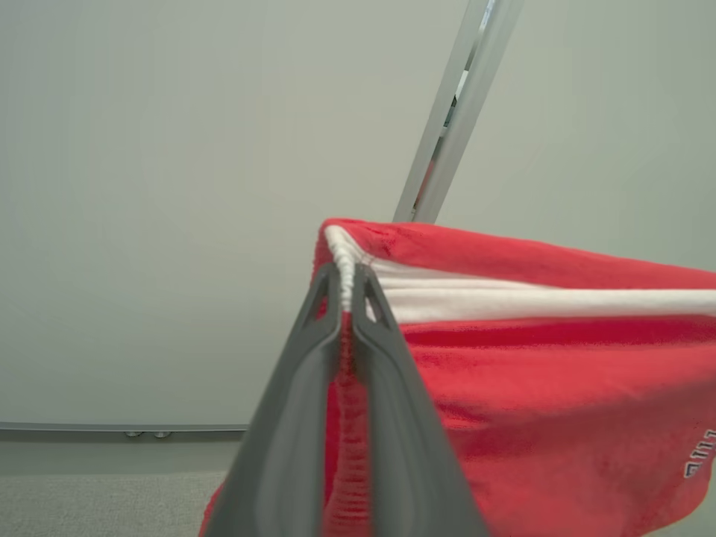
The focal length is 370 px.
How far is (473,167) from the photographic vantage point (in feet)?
1.981

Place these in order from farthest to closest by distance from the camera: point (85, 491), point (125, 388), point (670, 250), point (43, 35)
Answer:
point (670, 250), point (125, 388), point (43, 35), point (85, 491)

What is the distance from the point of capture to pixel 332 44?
472mm

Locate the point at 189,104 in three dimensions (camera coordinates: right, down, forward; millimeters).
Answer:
(-225, -221, 463)

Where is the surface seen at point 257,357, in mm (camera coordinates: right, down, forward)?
(-195, 173, 699)

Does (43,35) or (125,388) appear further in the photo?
(125,388)

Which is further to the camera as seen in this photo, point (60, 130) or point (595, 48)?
point (595, 48)

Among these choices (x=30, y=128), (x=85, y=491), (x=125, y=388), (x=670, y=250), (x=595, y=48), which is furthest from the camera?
(x=670, y=250)

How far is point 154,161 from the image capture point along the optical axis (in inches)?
19.16

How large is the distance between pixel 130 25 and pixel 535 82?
0.568 m

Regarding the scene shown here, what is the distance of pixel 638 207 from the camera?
713mm

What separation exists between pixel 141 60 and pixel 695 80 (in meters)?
0.861

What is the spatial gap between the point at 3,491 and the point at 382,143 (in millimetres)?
595

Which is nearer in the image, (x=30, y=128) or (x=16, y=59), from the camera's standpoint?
(x=16, y=59)

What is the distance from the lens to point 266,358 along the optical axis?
70.3 cm

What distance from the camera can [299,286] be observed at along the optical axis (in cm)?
63.8

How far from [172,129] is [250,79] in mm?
126

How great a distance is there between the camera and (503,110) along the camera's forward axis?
22.50 inches

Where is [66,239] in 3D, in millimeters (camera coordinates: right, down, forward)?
(-438, -43, 508)

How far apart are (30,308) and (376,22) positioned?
0.687m

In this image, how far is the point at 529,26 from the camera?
52.0 cm

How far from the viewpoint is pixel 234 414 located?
0.758 m

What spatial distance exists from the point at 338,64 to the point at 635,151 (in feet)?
1.790
